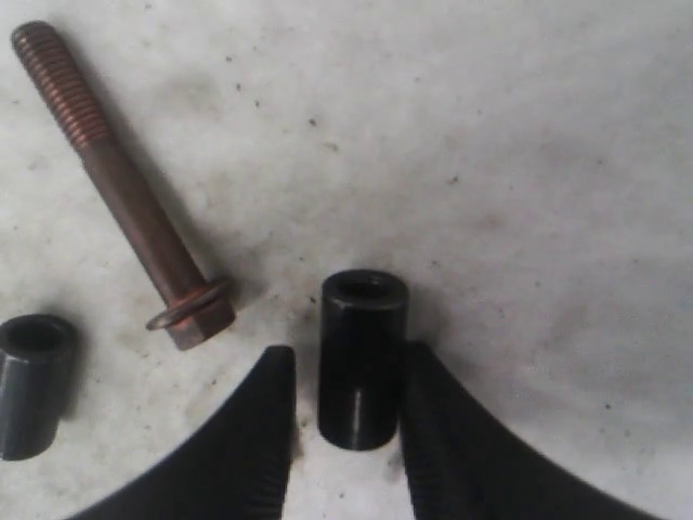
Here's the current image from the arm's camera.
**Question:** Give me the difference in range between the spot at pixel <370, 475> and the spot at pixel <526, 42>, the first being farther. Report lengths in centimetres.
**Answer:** Approximately 3.6cm

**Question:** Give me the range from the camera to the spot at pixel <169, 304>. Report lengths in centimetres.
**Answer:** Approximately 11.0cm

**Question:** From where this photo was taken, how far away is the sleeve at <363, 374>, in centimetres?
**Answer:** Approximately 10.1cm

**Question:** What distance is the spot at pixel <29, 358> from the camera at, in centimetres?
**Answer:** Approximately 12.2cm

